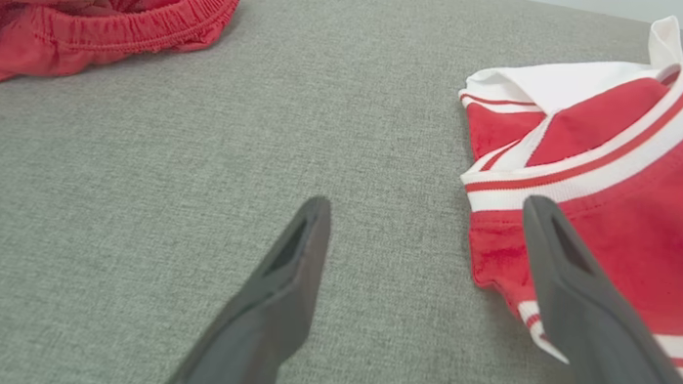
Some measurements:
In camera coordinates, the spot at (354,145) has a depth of 0.228 m.
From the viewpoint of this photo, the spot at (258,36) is 0.306 m away.
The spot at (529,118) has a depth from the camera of 0.225 m.
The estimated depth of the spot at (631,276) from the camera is 0.160 m.
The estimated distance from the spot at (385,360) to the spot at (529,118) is 0.138 m.
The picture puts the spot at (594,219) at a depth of 0.164 m.
